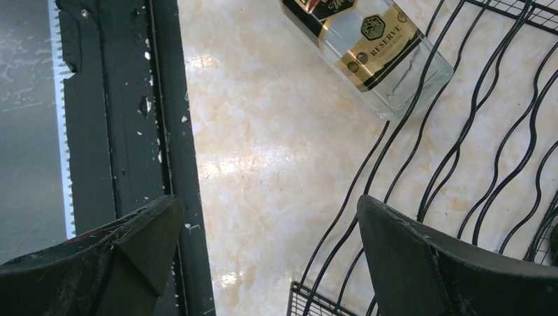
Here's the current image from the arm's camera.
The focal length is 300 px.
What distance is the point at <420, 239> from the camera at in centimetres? 9 cm
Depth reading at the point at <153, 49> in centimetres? 37 cm
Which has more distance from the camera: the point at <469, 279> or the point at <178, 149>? the point at <178, 149>
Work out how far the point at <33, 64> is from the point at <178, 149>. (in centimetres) 22 cm
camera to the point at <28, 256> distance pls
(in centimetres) 7 cm
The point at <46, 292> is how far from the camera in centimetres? 6 cm
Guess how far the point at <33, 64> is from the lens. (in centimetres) 37 cm
